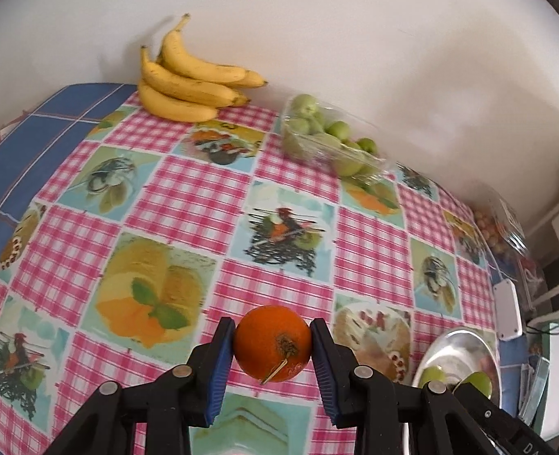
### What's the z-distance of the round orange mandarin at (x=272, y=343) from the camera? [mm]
About 94 mm from the camera.

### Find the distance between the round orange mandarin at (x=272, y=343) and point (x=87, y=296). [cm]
Approximately 21.1 cm.

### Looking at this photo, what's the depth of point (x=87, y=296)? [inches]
Approximately 7.4 in.

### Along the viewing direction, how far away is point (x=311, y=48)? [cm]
Depth: 35.0 cm.

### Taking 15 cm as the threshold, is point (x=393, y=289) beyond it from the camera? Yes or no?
yes

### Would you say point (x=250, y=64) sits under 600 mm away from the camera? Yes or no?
yes

